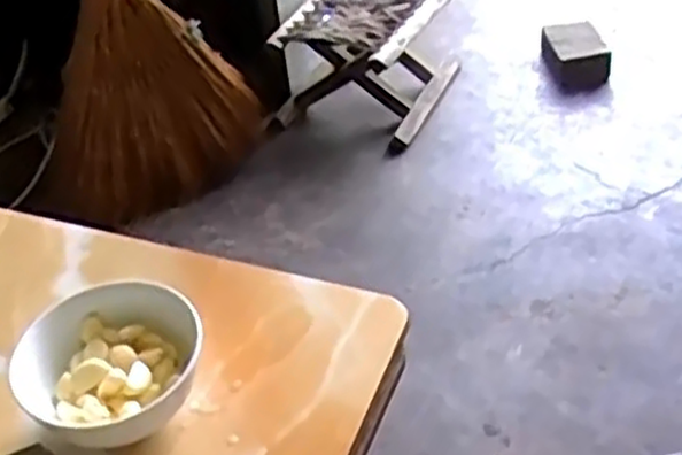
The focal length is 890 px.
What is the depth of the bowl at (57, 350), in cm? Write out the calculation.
Opposite edges: (8, 364), (196, 364)
Physical size ≈ 11.5 cm
Size in pixels = 196 - 8 = 188 px
Depth = focal length * physical size / size in pixels = 890 * 11.5 / 188 = 54.4 cm
